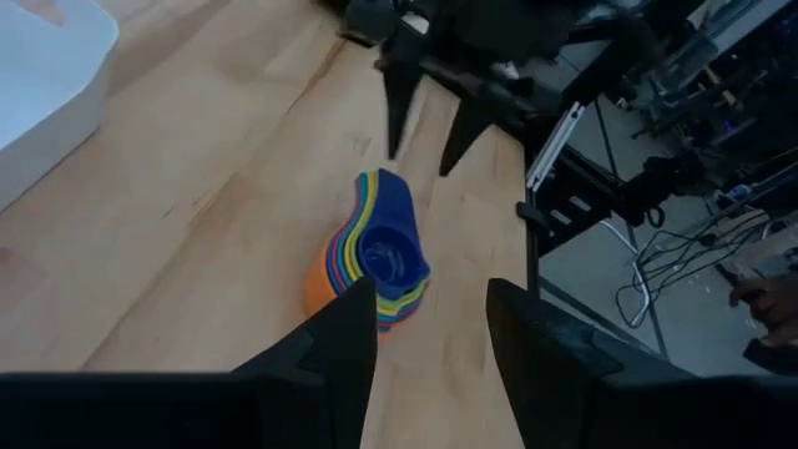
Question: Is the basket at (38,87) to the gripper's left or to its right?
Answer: left

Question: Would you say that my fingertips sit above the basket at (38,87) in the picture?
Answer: No

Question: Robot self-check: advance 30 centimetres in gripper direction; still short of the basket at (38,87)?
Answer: No

